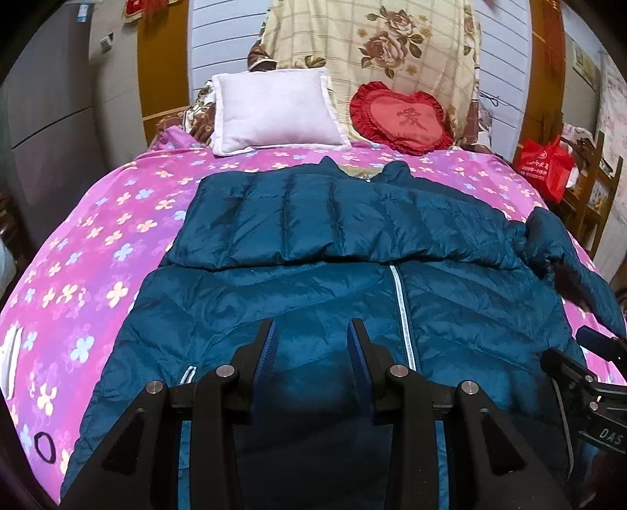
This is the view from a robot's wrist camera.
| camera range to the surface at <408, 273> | 242 mm. |
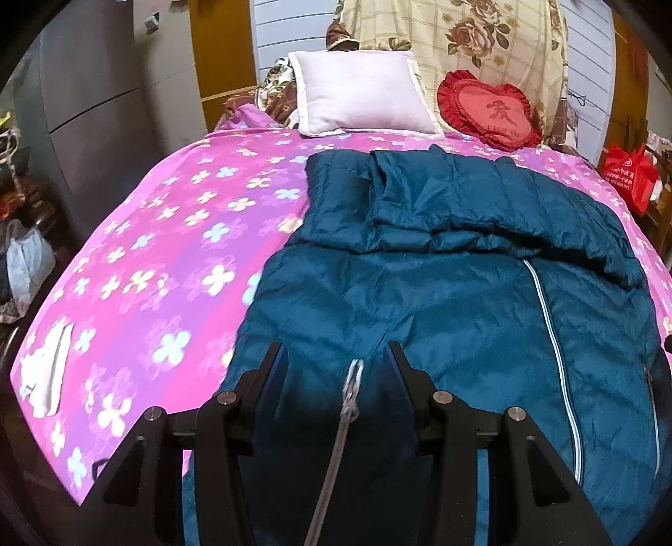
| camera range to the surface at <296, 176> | 408 mm. |
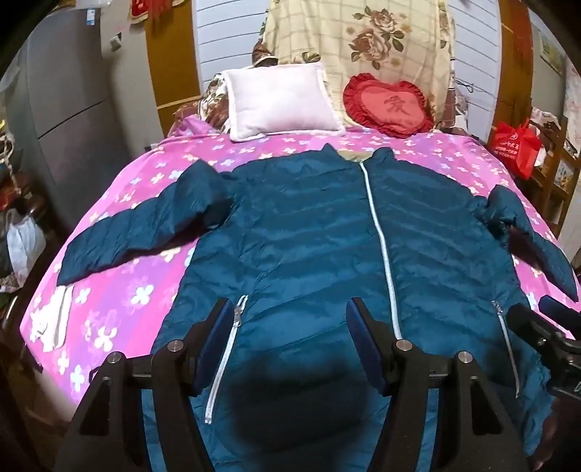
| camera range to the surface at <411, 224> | 327 mm. |
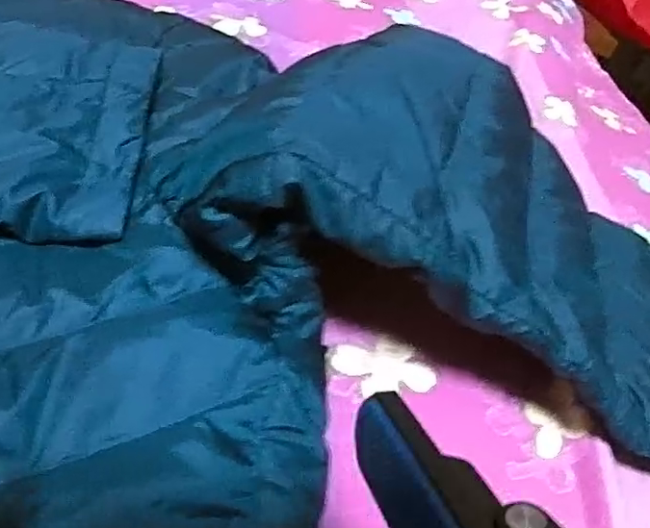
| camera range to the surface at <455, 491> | 89 mm. |
